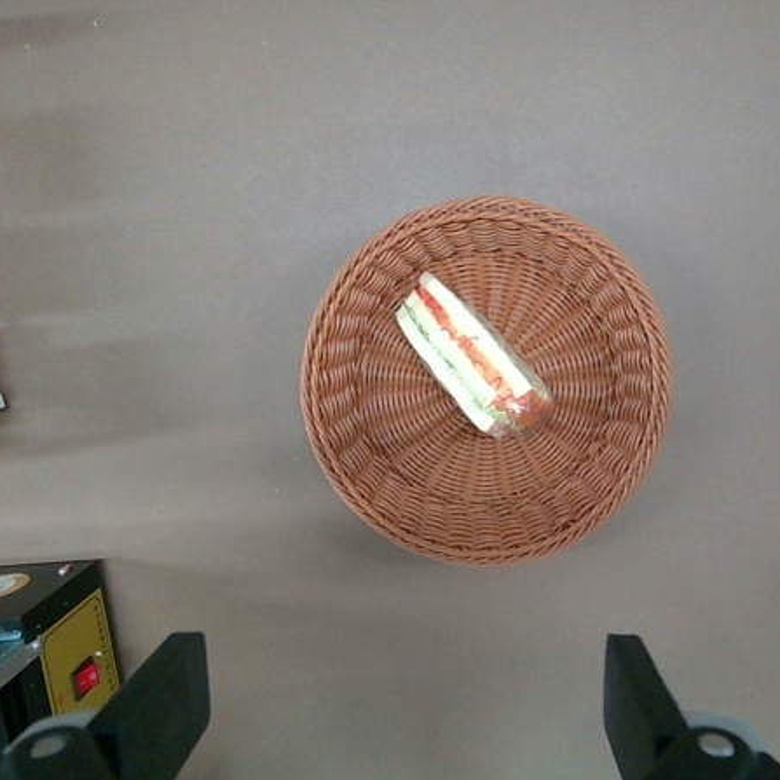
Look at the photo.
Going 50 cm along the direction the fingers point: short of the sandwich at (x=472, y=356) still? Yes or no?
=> No
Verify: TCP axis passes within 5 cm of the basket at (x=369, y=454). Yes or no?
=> No
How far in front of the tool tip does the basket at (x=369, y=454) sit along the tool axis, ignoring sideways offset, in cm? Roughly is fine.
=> 42 cm
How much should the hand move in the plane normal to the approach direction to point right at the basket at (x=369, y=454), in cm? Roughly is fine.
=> Left 7 cm / down 4 cm
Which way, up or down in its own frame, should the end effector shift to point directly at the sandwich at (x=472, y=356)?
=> Up
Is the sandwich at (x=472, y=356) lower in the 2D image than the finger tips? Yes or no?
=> No
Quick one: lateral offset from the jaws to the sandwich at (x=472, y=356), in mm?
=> Right 21 mm
